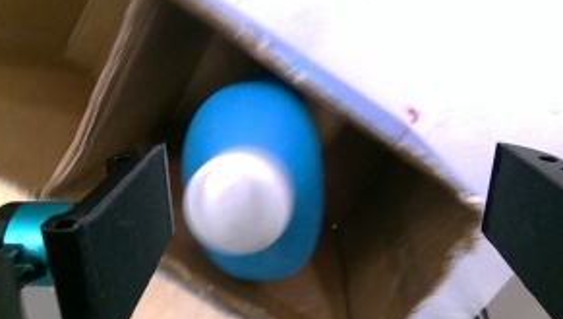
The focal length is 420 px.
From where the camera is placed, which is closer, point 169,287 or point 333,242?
point 333,242

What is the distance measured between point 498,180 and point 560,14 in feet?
0.817

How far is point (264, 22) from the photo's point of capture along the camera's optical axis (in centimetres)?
29.6

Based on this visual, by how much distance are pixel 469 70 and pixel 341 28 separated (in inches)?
3.78

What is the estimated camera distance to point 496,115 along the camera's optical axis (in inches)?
11.87

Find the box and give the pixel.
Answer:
[122, 53]

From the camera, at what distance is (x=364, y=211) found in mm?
295

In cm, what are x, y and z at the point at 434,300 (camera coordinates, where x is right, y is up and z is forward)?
(12.7, -11.7, 34.3)

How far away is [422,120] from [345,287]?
13.6 centimetres

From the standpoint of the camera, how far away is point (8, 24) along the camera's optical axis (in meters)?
0.251

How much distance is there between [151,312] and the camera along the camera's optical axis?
0.366 metres

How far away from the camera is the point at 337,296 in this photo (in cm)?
23.7

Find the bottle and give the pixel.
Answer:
(256,188)

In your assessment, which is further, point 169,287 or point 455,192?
point 169,287

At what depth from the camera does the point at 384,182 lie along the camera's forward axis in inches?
11.34

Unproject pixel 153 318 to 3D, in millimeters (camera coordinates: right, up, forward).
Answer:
(-111, -138, 368)

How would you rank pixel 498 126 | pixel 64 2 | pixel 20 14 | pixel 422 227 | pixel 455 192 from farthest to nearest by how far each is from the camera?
pixel 498 126
pixel 64 2
pixel 20 14
pixel 422 227
pixel 455 192

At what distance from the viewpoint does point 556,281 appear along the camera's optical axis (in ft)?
0.266

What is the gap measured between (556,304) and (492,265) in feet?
0.927
